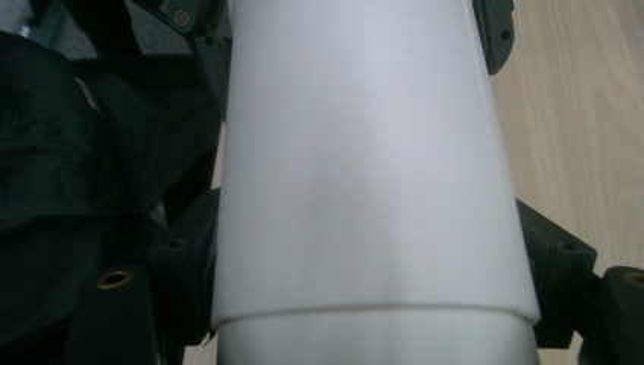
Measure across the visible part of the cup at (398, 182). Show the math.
Actual size: about 6.2 cm
Edge pixels: (222, 182), (511, 182)
Size in pixels = 511 - 222 = 289 px
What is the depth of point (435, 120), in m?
0.065
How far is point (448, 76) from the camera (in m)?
0.069
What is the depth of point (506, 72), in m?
0.216
